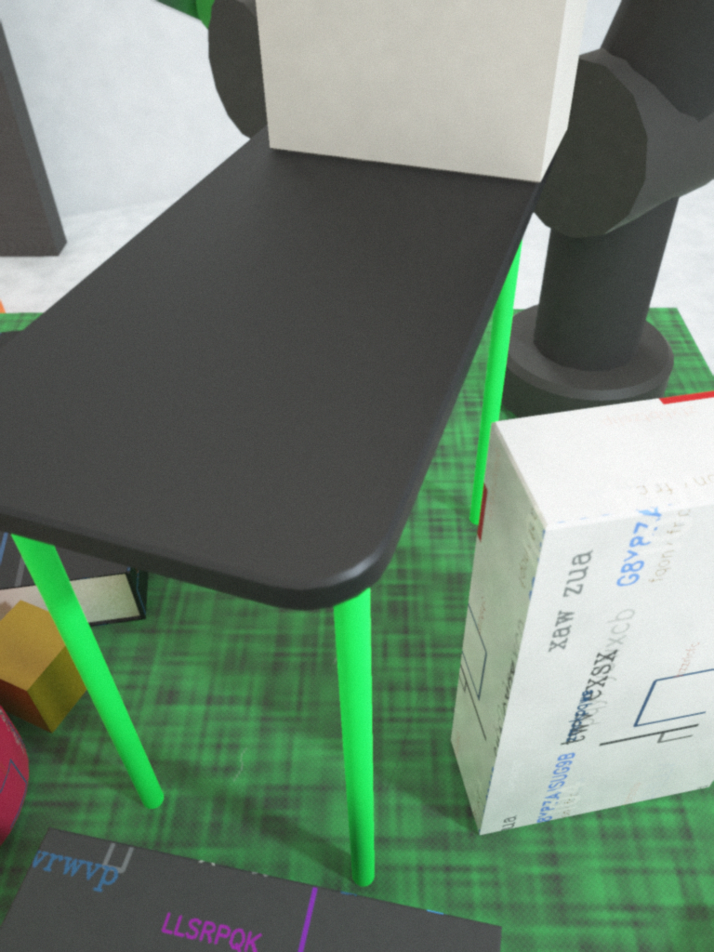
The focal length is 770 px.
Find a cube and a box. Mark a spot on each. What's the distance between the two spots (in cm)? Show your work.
Cube: at (36, 668), depth ≈ 30.5 cm
Box: at (590, 614), depth ≈ 19.8 cm
Gap across the image ≈ 19.2 cm
Depth gap = 30.5 − 19.8 = 10.7 cm
Straight-line distance = √(gap across the image² + depth gap²) = √(19.2² + 10.7²) = 22.0 cm
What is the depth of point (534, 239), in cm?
235.7
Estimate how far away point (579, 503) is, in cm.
17.6
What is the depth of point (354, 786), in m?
0.221
